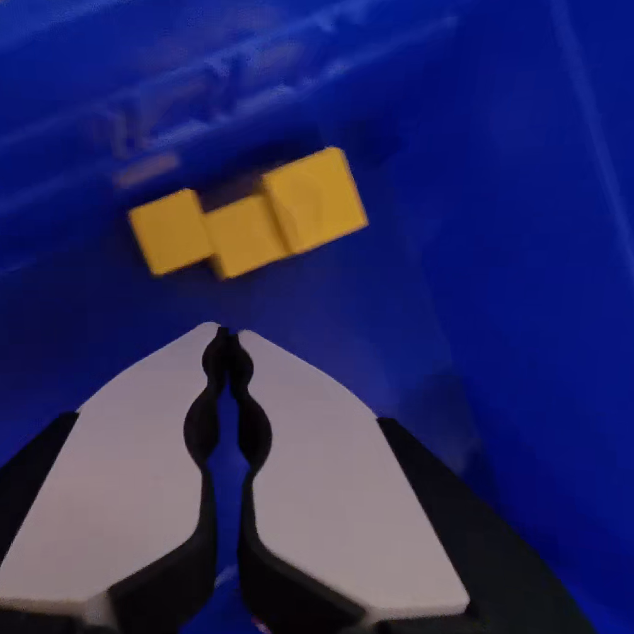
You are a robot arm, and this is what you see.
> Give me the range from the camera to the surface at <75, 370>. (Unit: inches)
6.2 inches
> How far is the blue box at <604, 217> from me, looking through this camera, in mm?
133 millimetres
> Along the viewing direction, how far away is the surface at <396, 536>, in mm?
74 millimetres
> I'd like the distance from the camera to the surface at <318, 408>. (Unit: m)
0.099 metres
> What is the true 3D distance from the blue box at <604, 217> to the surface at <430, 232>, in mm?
61 millimetres
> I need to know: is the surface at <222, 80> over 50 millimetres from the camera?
yep
